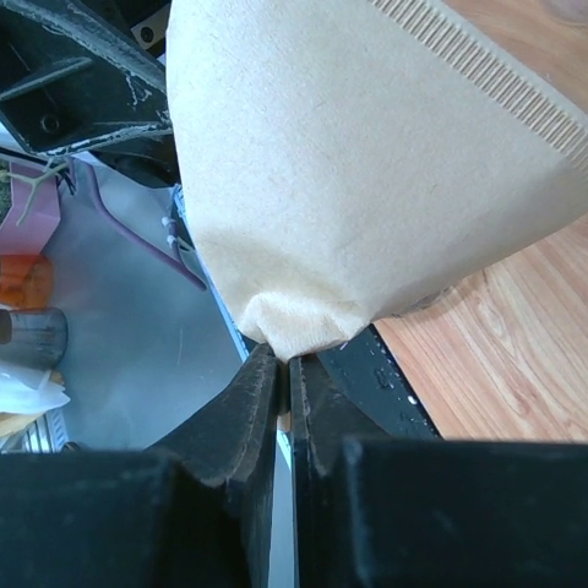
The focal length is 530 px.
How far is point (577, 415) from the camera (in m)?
0.302
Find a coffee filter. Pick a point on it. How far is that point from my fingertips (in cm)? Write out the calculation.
Where the fingertips would meet: at (262, 354), depth ≈ 14.9 cm
Coffee filter: at (357, 158), depth ≈ 11.5 cm
Ahead = object depth - fingertip depth = 11.5 - 14.9 = -3.4 cm
Right of the fingertips ≈ 2.2 cm
Down from the fingertips ≈ -4.7 cm
Straight-line distance = √(ahead² + right² + down²) = √((-3.4)² + 2.2² + (-4.7)²) = 6.2 cm
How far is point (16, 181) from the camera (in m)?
0.757
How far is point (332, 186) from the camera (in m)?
0.117
